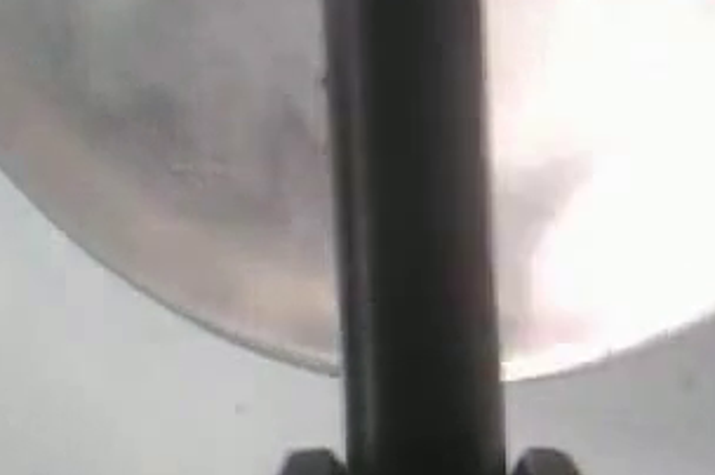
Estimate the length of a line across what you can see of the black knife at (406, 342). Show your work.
Real size ≈ 1.5 cm
Endpoints: (342, 346), (497, 338)
Apparent size = sqrt((497 - 342)^2 + (346 - 338)^2) = 155 px
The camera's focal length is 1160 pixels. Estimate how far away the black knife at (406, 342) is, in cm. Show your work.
Depth = focal length * real size / apparent size = 1160 * 1.5 / 155 = 11.2 cm
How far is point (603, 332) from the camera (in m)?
0.156
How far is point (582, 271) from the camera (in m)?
0.162
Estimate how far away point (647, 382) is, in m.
0.178
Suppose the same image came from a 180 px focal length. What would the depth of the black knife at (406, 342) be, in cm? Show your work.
Depth = focal length * real size / apparent size = 180 * 1.5 / 155 = 1.7 cm
